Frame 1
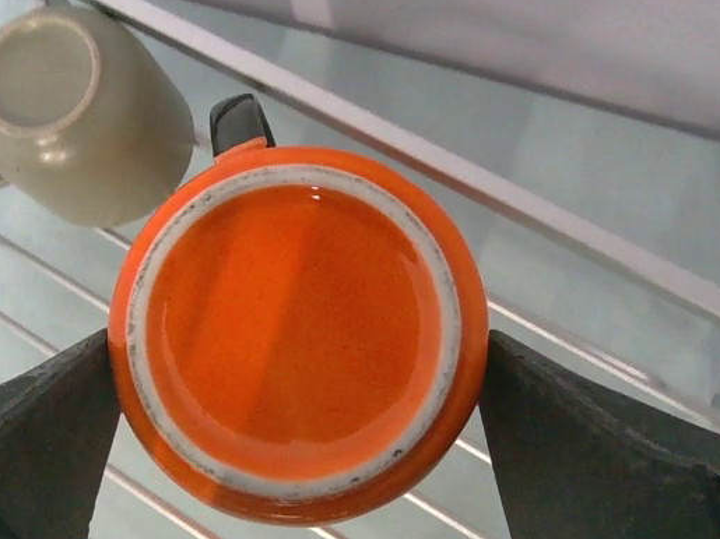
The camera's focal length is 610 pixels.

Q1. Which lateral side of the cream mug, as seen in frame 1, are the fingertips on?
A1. Right.

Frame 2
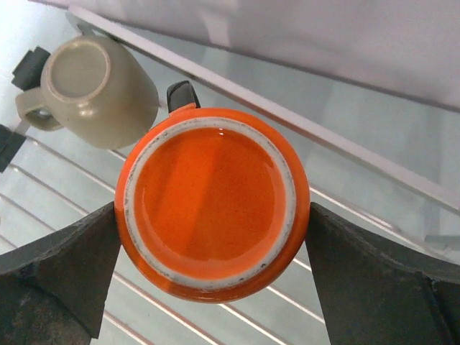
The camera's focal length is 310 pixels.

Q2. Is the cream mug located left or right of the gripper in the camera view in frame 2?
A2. Left.

